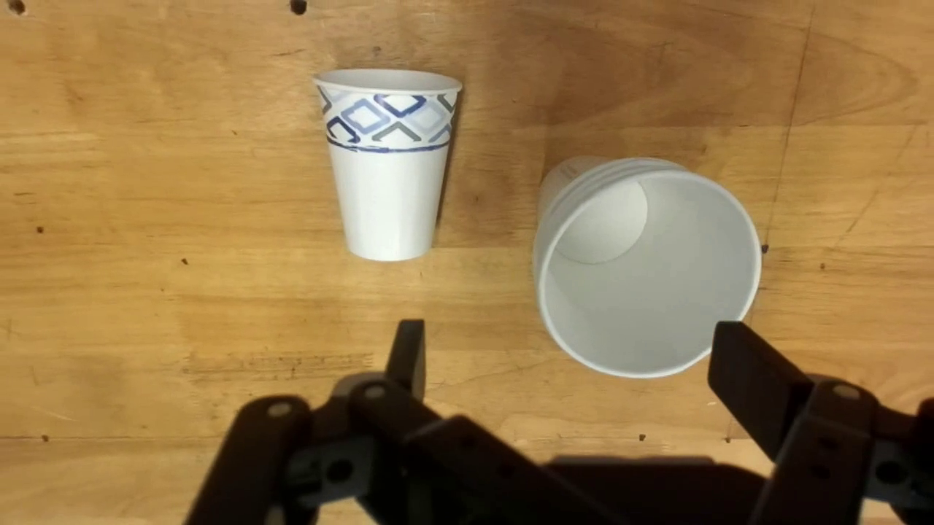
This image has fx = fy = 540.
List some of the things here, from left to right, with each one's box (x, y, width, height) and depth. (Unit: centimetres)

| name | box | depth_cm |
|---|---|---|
| white paper cup | [314, 69, 148, 192] | 26.1 |
| white paper cup | [533, 157, 228, 221] | 30.4 |

